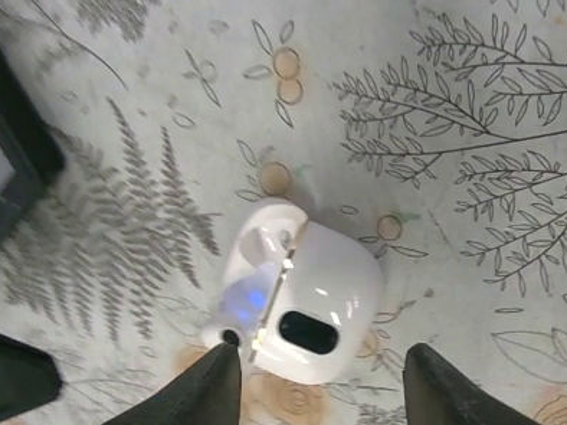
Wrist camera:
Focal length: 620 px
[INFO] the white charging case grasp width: 2.0 in
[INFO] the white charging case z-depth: 7.6 in
